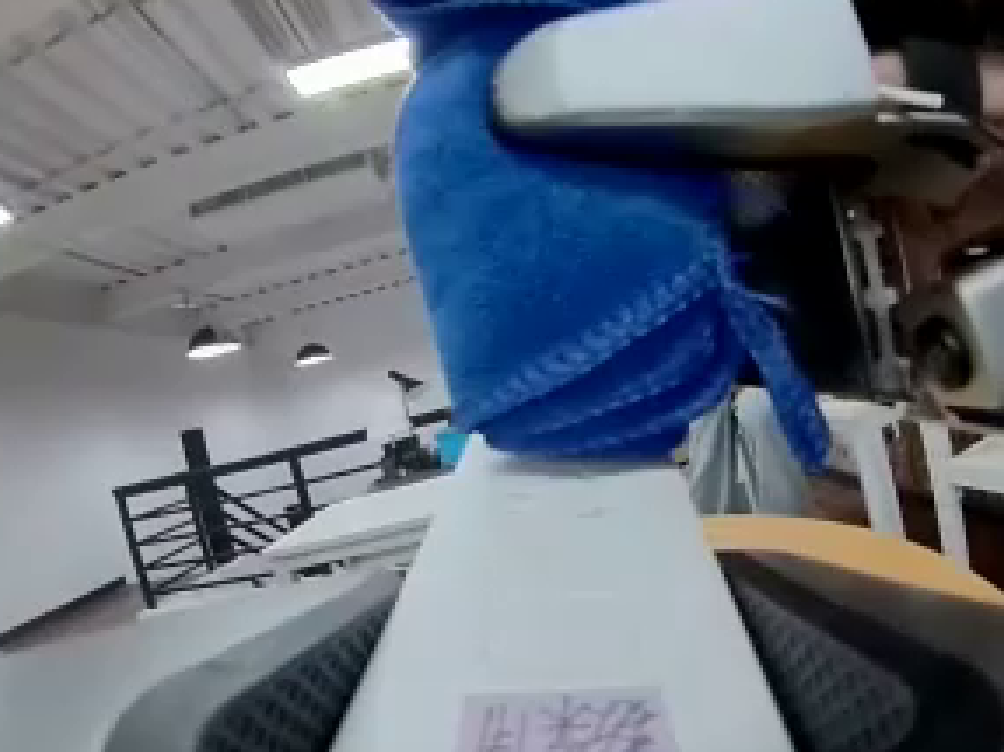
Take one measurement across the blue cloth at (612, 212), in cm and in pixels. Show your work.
Actual size ~ 6.2 cm
Edges: (414, 265), (725, 182)
Size in the image = sqrt((725 - 414)**2 + (265 - 182)**2) = 322 px
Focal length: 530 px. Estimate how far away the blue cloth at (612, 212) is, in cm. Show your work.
Distance from the camera = focal length * actual size / size in the image = 530 * 6.2 / 322 = 10.2 cm
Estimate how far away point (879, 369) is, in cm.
11.3
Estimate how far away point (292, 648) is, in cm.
6.7
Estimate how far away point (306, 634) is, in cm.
7.1
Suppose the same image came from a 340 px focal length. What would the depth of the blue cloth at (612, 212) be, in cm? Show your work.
Distance from the camera = focal length * actual size / size in the image = 340 * 6.2 / 322 = 6.5 cm
